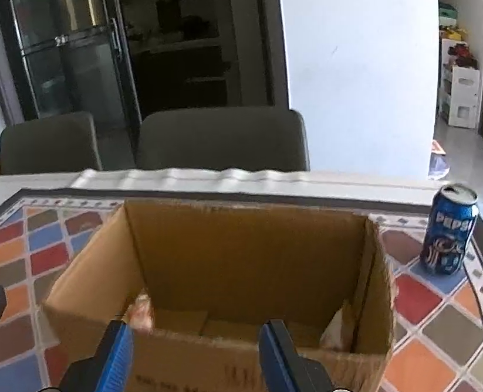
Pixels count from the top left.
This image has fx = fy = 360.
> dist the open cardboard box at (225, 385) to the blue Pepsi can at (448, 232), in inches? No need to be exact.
around 13 in
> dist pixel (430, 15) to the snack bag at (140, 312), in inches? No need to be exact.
around 54 in
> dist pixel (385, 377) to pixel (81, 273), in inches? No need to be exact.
around 12 in
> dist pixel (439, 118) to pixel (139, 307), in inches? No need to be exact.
around 148 in
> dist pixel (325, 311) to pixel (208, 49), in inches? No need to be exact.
around 128 in
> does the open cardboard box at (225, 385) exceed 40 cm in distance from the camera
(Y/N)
N
